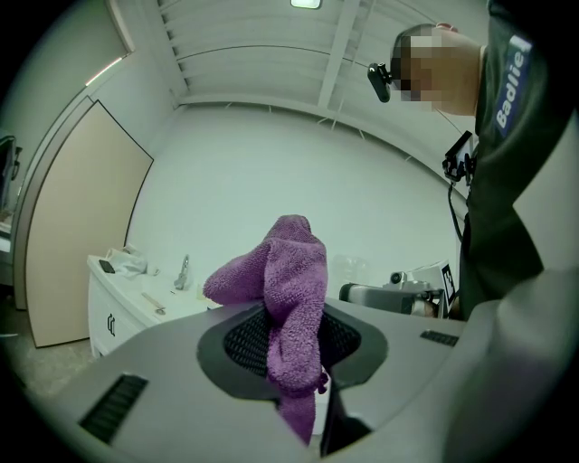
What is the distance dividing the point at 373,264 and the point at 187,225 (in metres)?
1.524

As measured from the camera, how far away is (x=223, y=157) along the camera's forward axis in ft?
3.634

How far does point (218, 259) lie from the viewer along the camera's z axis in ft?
2.980

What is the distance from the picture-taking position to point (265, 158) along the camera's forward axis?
1.132m

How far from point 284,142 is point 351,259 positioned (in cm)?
119.3

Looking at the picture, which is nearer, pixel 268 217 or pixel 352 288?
pixel 352 288

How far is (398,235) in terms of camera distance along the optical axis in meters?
1.074

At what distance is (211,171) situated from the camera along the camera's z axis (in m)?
1.068

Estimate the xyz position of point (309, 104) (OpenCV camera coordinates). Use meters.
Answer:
(0.202, -1.310, 1.106)

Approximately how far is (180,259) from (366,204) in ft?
5.265

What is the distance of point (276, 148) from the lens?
1168mm

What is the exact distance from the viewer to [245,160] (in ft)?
3.657

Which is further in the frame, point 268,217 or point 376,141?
point 376,141

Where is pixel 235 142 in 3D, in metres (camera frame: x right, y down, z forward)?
(-0.538, -0.875, 1.158)

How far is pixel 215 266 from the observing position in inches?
35.29

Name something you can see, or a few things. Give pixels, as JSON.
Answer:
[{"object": "purple cloth", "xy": [291, 276]}]

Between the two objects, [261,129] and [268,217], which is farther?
[261,129]

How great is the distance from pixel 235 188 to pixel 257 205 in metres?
0.245
